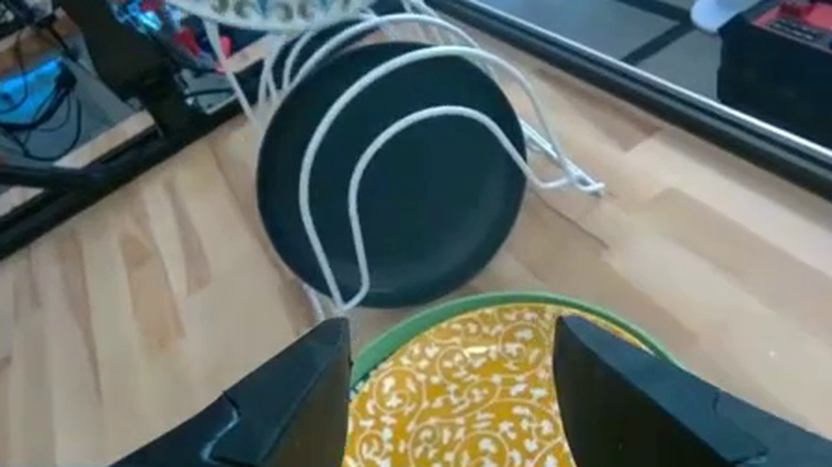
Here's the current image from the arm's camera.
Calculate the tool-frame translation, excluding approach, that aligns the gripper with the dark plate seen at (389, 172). Left by 30 mm, down by 48 mm
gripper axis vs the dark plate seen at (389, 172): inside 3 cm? No
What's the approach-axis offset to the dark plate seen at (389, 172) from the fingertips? Roughly 317 mm
